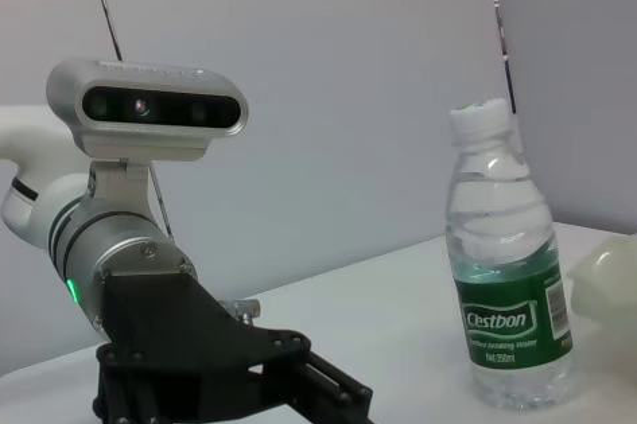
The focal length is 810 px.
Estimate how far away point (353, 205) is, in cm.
89.7
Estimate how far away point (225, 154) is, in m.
0.857
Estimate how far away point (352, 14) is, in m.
0.857
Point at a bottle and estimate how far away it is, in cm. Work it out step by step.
Pixel: (505, 256)
Endpoints: (474, 105), (534, 408)
Size in the image = sqrt((534 - 474)**2 + (408 - 105)**2) = 309 px
Physical size ~ 17.6 cm
Distance = focal length * physical size / size in the image = 810 * 17.6 / 309 = 46.1 cm
